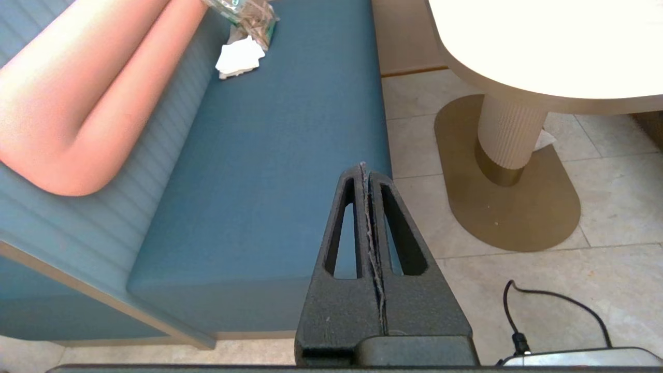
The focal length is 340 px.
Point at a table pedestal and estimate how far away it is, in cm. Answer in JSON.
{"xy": [510, 140], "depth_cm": 99.5}
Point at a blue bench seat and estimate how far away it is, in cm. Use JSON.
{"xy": [269, 171], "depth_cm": 77.9}
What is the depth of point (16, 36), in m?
0.558
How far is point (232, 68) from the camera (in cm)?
105.0
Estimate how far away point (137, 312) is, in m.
0.761
